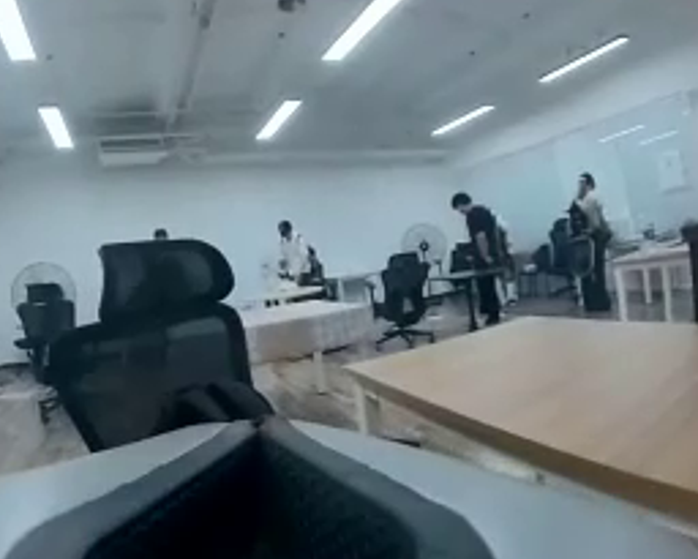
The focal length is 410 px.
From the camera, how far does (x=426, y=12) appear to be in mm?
4053

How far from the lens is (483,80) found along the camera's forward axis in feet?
20.919

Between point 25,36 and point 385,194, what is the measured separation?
18.098 ft

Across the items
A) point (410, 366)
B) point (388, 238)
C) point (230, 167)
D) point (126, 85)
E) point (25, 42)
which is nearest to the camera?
point (410, 366)

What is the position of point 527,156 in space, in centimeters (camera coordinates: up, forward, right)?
(178.8, 606.7, 276.5)

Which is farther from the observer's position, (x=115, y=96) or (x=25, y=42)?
(x=115, y=96)

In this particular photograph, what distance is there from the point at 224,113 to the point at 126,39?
237.9 cm

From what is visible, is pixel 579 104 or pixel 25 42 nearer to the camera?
pixel 25 42

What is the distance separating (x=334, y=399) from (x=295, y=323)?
1055mm

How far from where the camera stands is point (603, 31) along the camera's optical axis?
499.6cm

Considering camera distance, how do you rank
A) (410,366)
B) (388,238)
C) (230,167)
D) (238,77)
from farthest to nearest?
(388,238)
(230,167)
(238,77)
(410,366)

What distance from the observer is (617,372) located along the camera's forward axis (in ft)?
2.918

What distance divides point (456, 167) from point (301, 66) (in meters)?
3.436

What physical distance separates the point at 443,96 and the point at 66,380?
7209mm

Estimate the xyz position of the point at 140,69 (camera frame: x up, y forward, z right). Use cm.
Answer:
(228.9, 374.6, -222.8)

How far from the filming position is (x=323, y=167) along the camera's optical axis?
20.646ft

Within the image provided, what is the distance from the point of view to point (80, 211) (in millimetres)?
4843

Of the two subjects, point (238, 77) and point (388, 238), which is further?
point (388, 238)

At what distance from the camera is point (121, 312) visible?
71.8cm

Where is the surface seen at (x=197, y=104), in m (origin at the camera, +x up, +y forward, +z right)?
(2.468, 5.220, -2.095)

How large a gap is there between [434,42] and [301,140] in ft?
7.909

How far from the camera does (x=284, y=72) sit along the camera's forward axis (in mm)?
4942

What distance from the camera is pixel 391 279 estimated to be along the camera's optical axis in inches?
166.17
